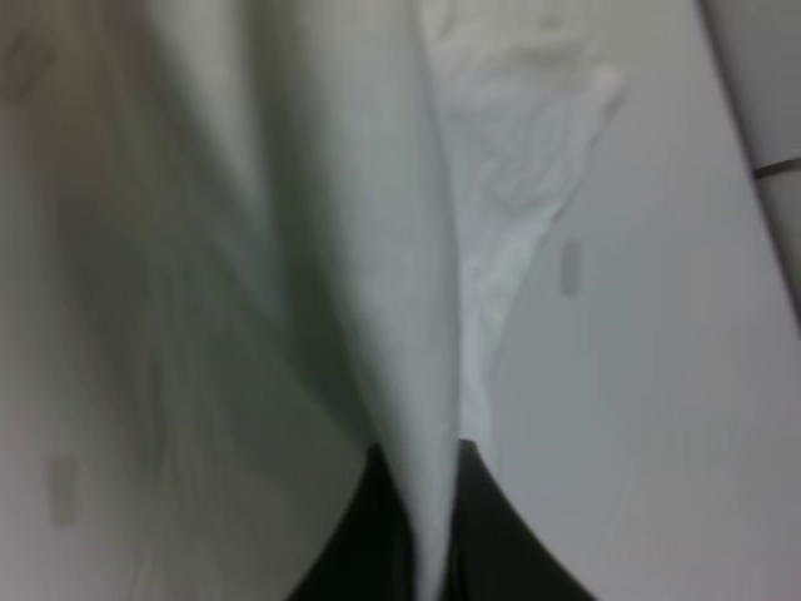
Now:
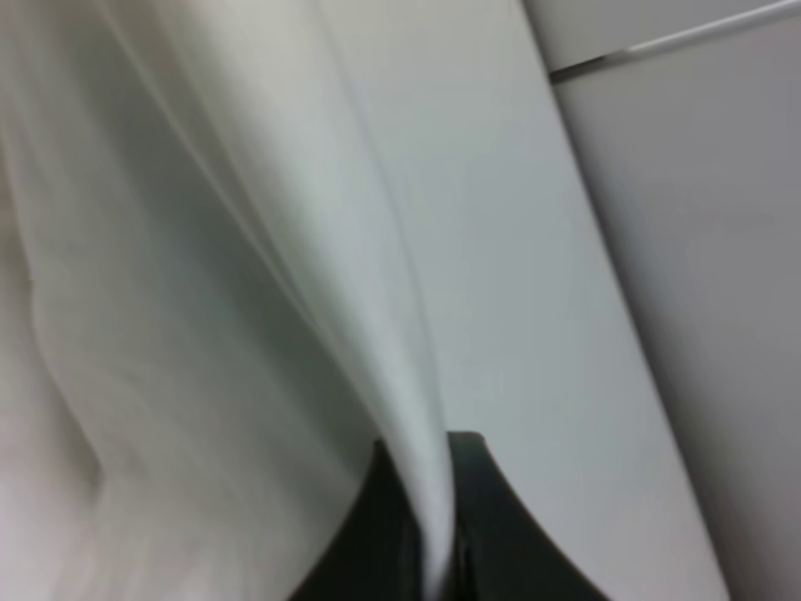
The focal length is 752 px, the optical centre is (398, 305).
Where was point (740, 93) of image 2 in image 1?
out of view
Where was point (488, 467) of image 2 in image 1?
on the gripper
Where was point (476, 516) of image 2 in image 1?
on the gripper
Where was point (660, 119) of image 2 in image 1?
out of view
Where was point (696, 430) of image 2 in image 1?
out of view
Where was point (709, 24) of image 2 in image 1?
out of view
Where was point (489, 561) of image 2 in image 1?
on the gripper
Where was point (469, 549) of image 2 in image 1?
on the gripper
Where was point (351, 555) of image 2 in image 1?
on the gripper
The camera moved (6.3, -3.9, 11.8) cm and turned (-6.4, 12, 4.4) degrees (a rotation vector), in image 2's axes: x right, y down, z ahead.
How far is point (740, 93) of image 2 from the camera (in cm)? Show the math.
Match in image 1: out of view, so can't triangulate
Estimated depth ≈ 36.2 cm
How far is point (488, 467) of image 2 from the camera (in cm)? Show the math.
Match in image 1: it moves with the camera, so can't triangulate
Estimated depth ≈ 10.4 cm
